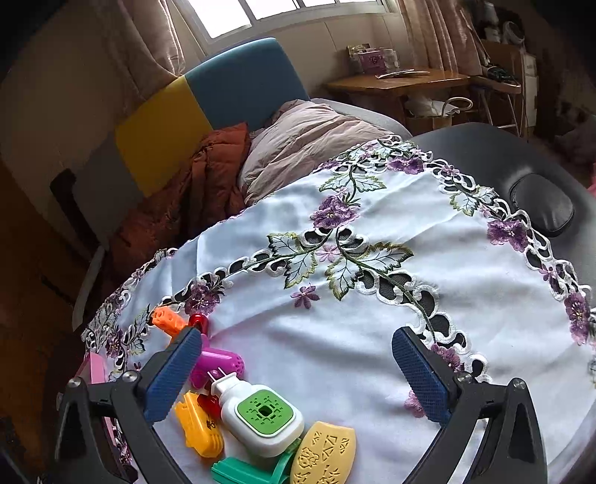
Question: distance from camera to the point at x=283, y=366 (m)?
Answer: About 0.199 m from the camera.

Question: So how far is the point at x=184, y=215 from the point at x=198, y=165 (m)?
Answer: My estimate is 0.143 m.

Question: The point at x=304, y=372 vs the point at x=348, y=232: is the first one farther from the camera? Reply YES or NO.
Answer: NO

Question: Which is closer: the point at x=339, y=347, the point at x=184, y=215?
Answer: The point at x=339, y=347 is closer.

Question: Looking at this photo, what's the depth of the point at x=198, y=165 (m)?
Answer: 0.540 m, roughly.

